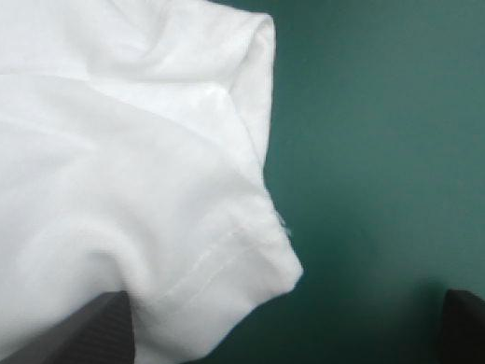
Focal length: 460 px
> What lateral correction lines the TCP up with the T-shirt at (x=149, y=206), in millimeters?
For the fingers to line up with the T-shirt at (x=149, y=206), the hand should shift 36mm left.
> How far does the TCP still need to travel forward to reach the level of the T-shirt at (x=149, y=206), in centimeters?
The approach-axis offset between the TCP and the T-shirt at (x=149, y=206) is 1.1cm.
